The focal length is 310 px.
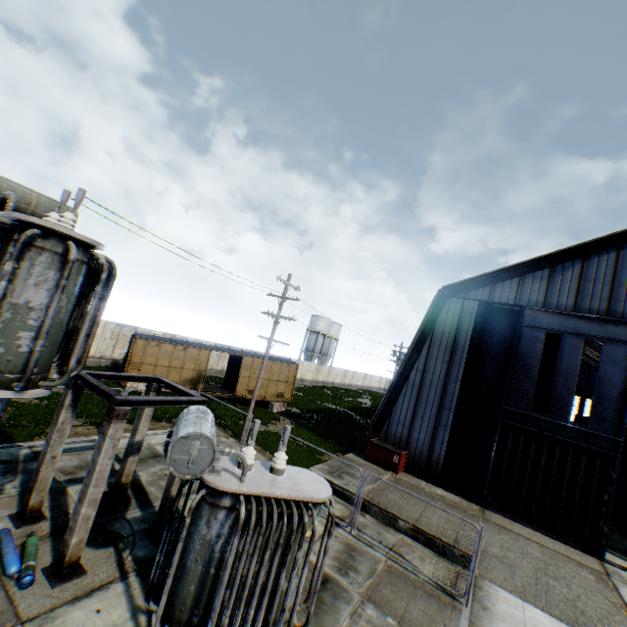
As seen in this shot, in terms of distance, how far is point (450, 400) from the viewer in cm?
1778

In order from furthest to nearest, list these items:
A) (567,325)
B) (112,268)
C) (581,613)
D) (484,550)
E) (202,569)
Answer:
(567,325) > (484,550) > (581,613) > (112,268) > (202,569)

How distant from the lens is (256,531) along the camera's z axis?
6.05 metres

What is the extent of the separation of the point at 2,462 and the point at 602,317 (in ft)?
80.2

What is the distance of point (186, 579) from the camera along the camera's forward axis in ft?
18.7

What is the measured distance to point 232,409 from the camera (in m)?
22.5

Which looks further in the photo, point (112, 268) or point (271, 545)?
point (112, 268)

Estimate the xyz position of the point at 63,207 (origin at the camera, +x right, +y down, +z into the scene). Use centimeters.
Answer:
(-527, -224, 660)

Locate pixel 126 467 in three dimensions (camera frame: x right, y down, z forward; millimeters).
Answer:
(-5562, 4599, 9344)

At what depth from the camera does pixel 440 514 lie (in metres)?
13.3

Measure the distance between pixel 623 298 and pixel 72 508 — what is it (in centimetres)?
2317

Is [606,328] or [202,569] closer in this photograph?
[202,569]

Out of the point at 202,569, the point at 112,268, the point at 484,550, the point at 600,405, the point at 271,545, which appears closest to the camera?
the point at 202,569

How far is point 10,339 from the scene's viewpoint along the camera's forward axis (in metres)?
4.98

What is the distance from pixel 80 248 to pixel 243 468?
501cm

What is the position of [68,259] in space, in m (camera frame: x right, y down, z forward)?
(-4.21, -0.93, 5.38)

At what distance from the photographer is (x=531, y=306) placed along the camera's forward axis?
16.9 meters

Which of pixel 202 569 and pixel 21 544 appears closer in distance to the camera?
pixel 202 569

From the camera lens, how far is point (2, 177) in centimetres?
650

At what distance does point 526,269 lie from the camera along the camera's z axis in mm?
17406

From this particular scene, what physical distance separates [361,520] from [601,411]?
12142mm

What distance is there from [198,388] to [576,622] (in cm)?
2147

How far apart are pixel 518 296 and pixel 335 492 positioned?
46.0 ft
